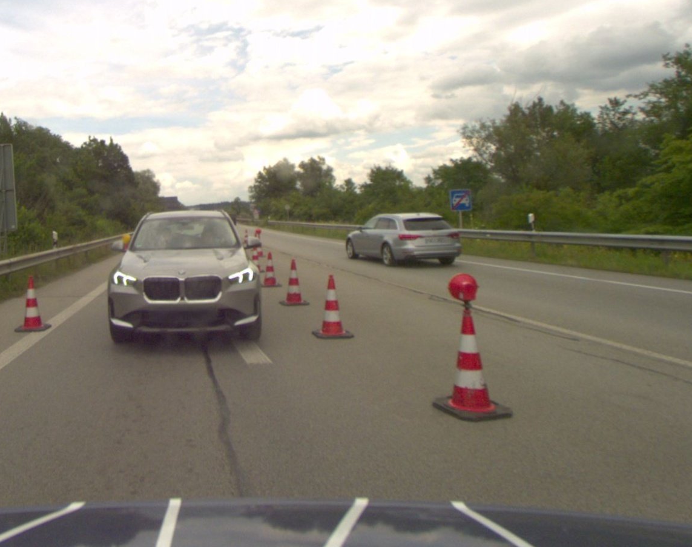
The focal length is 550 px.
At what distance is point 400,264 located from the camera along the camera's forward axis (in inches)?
601

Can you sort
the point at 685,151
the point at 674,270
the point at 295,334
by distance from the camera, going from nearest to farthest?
1. the point at 295,334
2. the point at 674,270
3. the point at 685,151

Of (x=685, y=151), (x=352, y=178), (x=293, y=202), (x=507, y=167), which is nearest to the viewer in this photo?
(x=685, y=151)

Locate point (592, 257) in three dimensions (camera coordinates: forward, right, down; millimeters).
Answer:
(16458, 5743, -508)

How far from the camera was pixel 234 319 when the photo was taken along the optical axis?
5.94 metres

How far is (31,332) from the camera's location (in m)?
6.55

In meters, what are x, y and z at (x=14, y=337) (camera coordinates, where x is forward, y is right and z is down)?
(6.94, -4.66, 0.96)

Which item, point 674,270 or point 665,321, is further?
point 674,270

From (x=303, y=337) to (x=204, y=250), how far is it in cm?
189

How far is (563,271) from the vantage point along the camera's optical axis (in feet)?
50.8

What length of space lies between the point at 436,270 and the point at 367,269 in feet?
5.75

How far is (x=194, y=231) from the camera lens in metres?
7.62

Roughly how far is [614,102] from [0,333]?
76.2m

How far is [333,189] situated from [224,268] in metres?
68.4

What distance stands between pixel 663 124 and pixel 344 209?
3037 cm

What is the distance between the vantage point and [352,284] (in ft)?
43.5

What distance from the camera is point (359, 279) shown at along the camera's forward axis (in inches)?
551

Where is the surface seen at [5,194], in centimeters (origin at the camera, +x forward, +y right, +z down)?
(1297, -916, -206)

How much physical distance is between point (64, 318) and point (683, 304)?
32.9 ft

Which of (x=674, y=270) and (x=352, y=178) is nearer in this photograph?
(x=674, y=270)

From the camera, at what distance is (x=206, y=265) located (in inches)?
261

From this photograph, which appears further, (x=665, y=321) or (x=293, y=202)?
(x=293, y=202)

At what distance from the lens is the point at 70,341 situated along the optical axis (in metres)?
6.87
